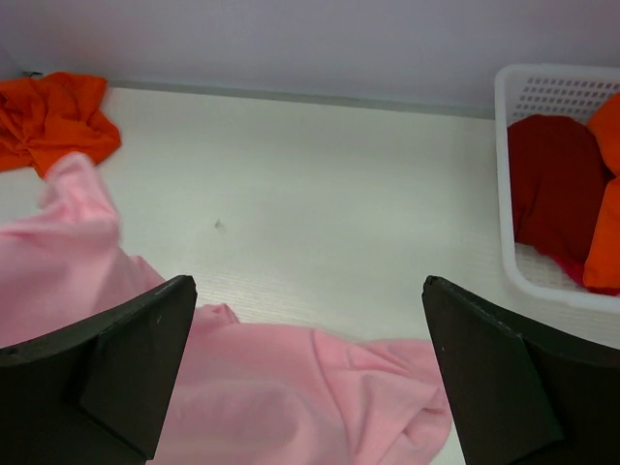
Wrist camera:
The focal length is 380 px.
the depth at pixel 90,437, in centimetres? 8.1 cm
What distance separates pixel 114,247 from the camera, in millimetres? 248 mm
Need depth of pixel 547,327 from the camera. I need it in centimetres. 9.0 cm
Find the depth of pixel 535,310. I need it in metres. 0.482 m
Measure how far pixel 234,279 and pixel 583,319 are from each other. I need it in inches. 17.8 in
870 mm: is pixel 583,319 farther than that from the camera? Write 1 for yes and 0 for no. 0
